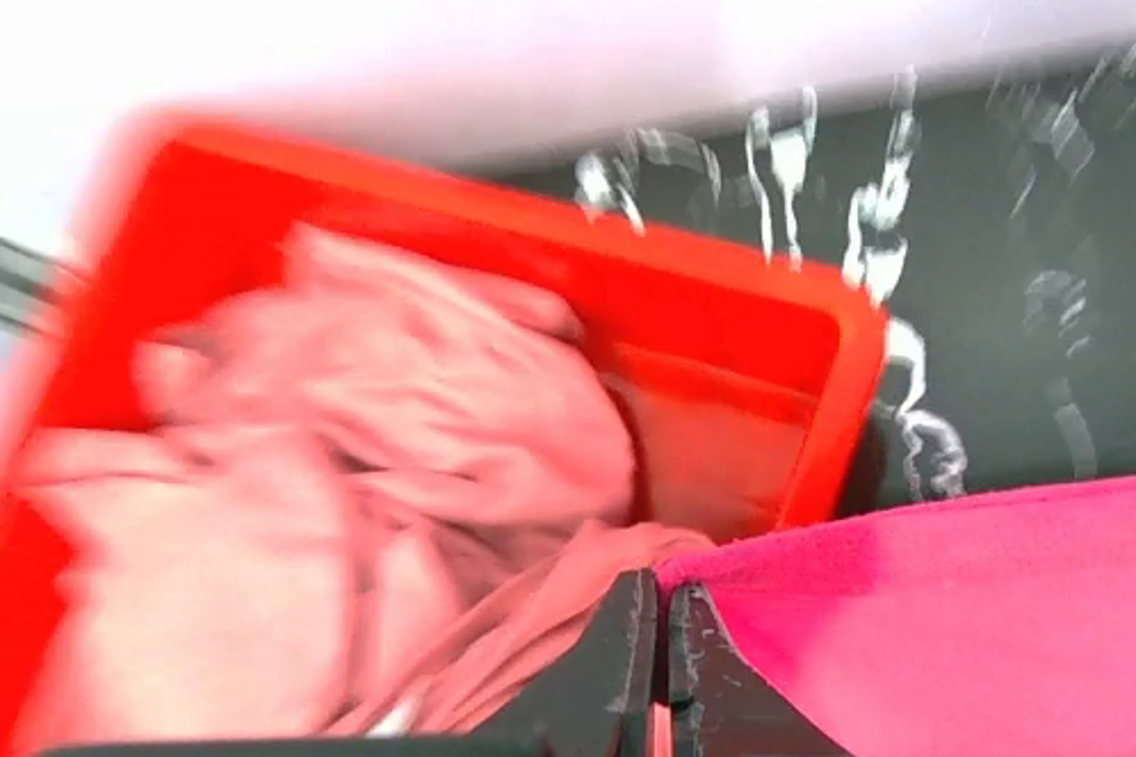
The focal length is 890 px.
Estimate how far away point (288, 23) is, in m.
0.297
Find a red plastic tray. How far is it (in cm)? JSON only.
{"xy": [744, 363], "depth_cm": 32.2}
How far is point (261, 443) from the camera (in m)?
0.333
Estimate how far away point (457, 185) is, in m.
0.292
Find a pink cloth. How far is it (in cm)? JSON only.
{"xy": [359, 534], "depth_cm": 31.2}
